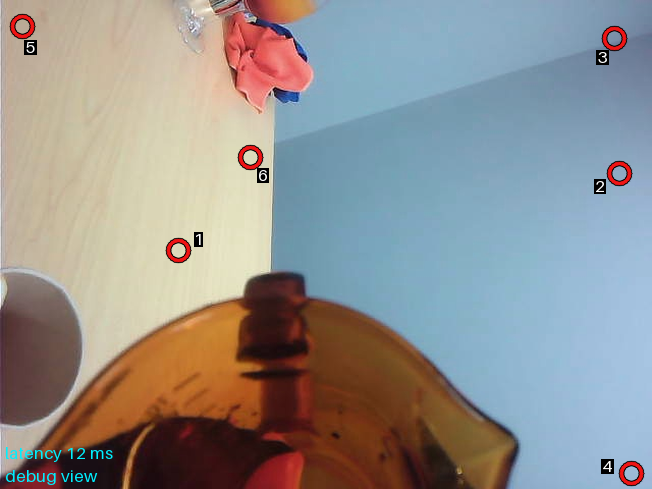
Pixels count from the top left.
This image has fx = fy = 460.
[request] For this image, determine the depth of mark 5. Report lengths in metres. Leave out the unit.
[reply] 0.38
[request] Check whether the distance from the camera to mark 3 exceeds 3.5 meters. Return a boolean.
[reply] False
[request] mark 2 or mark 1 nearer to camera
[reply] mark 1
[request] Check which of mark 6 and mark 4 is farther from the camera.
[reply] mark 4
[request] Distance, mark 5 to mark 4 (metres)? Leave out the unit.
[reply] 1.73
